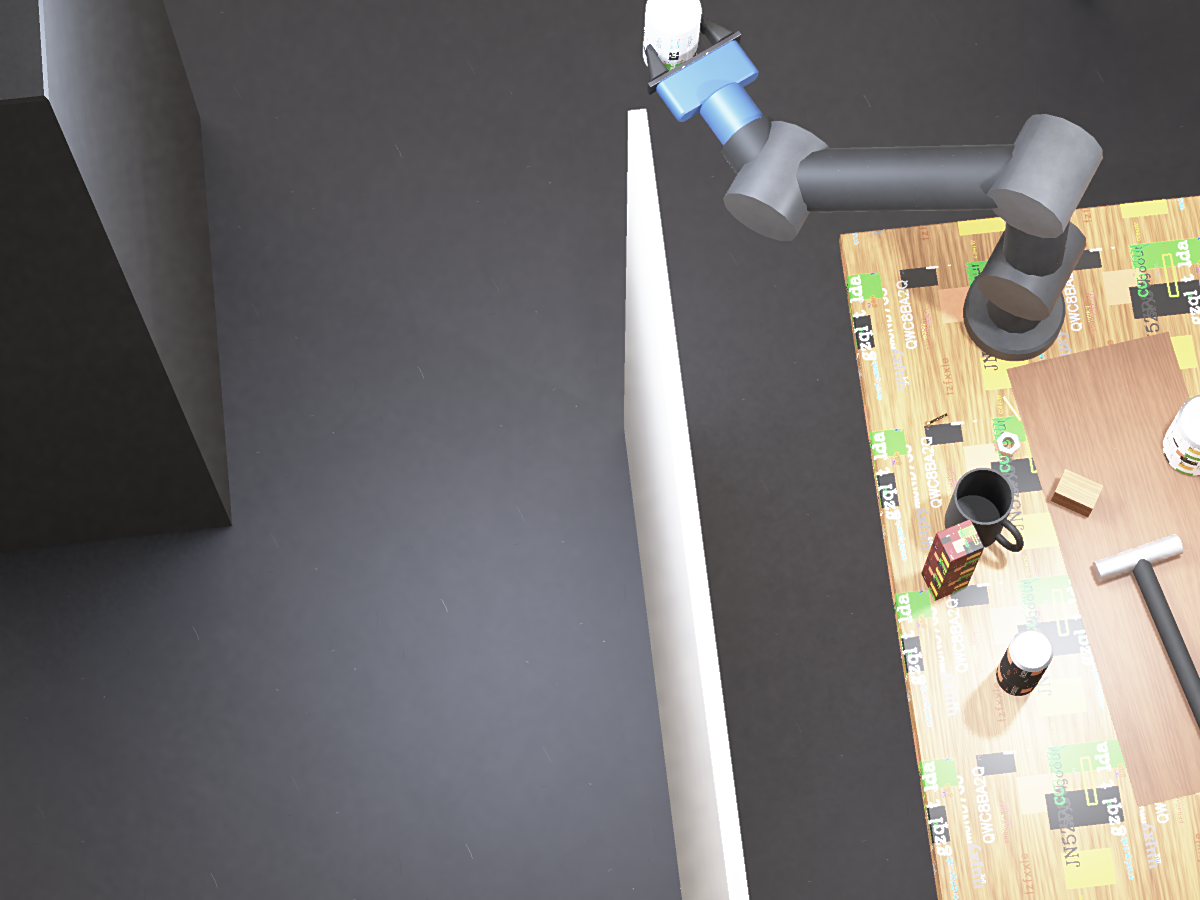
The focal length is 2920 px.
Tell me the distance from the viewpoint to the can at 1024,662.

About 11.4ft.

What's the z-distance of the point at 1127,782 from the camera?

Its depth is about 11.7ft.

The block at 1076,493 is how far from the nut at 1012,439?

Roughly 0.4ft.

Find the distance between the point at 1169,554 and the can at 1024,662.

About 0.9ft.

Let me know the depth of the block at 1076,493.

Depth: 12.0ft.

I'm trying to figure out if the point at 1195,697 or the point at 1085,203 is closer to the camera. Which?

the point at 1195,697

